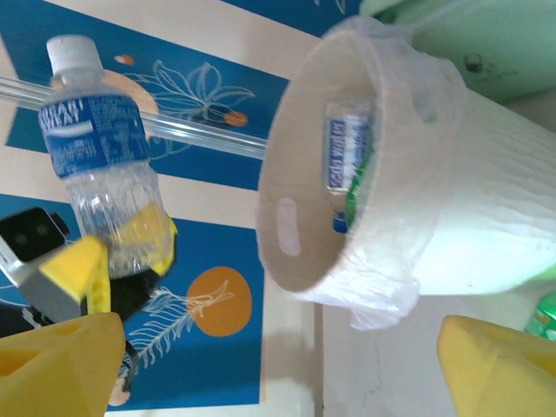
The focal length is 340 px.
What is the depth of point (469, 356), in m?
0.080
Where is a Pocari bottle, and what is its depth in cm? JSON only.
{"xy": [91, 125], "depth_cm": 21.3}
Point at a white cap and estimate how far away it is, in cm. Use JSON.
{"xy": [70, 51], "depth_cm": 22.6}
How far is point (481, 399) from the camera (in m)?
0.076
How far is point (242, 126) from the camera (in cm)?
89.5
